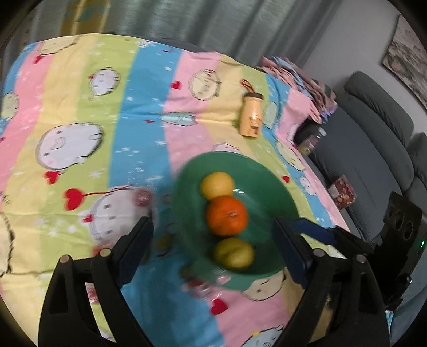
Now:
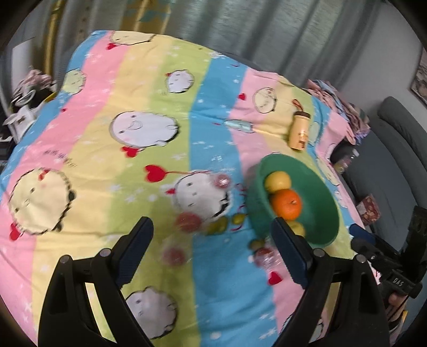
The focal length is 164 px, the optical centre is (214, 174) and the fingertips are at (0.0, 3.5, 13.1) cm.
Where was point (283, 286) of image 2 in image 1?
[231, 314]
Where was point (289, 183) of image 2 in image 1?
[231, 185]
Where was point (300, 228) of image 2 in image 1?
[244, 249]
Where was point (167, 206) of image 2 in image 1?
[85, 238]
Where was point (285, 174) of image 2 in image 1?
[224, 175]
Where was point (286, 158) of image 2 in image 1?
[225, 155]
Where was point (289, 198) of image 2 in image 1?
[226, 210]
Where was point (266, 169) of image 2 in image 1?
[200, 172]
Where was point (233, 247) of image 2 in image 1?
[160, 277]
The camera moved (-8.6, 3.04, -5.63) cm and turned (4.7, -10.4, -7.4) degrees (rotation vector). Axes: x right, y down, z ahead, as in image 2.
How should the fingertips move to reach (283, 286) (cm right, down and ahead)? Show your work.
Match in image 1: (231, 314)
Lens distortion: too large to triangulate
Estimated depth ≈ 20.3 cm
Right of the camera ≈ 11.3 cm
Down from the camera ≈ 18.2 cm
Offset = (right, down, depth) - fingertips = (11.3, 18.2, 20.3) - (0.0, 3.5, 13.1) = (11.3, 14.7, 7.2) cm
Between the fingers? no
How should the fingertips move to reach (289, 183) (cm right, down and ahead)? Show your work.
Match in image 1: (231, 185)
Lens distortion: too large to triangulate
Estimated depth ≈ 32.4 cm
Right of the camera ≈ 16.1 cm
Down from the camera ≈ 2.0 cm
Offset = (right, down, depth) - fingertips = (16.1, 2.0, 32.4) - (0.0, 3.5, 13.1) = (16.1, -1.5, 19.3) cm
Between the fingers? no
